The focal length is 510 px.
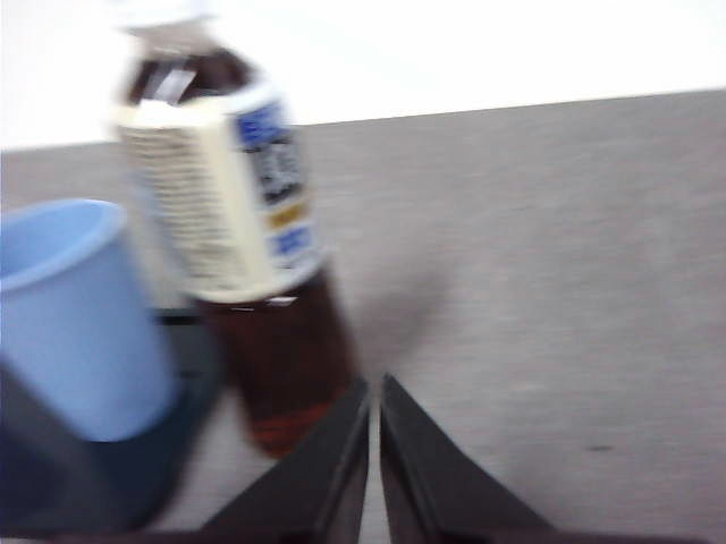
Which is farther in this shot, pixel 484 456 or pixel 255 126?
pixel 484 456

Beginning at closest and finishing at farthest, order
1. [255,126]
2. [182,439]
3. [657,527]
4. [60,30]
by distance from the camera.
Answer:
[255,126], [657,527], [182,439], [60,30]

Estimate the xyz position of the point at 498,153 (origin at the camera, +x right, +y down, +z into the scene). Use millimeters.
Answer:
(131, -122, 532)

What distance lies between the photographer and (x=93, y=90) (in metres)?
0.691

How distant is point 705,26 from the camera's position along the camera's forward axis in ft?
1.959

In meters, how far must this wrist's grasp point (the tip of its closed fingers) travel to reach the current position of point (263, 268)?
0.083

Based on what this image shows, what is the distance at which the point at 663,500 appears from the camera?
20.9cm

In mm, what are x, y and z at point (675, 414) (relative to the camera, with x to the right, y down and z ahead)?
(144, 68, 243)

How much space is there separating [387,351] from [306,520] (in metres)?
0.236

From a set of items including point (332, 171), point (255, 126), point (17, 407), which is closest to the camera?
point (255, 126)

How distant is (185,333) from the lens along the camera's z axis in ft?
1.087

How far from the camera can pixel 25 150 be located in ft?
2.308

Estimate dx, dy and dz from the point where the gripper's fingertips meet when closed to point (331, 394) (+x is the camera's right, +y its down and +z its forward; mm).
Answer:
(-19, 27, 108)

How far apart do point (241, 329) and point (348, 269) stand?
178mm

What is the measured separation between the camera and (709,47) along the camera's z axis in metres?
0.610

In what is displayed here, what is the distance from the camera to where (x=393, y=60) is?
643mm

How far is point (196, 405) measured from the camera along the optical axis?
0.915 feet

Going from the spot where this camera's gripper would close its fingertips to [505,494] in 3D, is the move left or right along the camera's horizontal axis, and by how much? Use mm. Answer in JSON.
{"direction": "right", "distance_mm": 18}

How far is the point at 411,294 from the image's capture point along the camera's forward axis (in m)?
0.349

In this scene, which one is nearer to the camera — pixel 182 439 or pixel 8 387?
pixel 182 439

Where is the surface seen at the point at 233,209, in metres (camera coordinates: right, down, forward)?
(-0.048, -0.021, 0.176)

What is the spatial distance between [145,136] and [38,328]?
0.361 ft

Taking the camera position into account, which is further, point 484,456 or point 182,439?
point 182,439

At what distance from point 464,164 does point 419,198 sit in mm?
82

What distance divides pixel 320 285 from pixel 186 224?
54 mm

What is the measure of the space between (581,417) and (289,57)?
566 mm

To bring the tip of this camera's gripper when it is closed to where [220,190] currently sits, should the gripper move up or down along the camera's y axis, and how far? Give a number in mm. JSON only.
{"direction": "up", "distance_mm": 57}
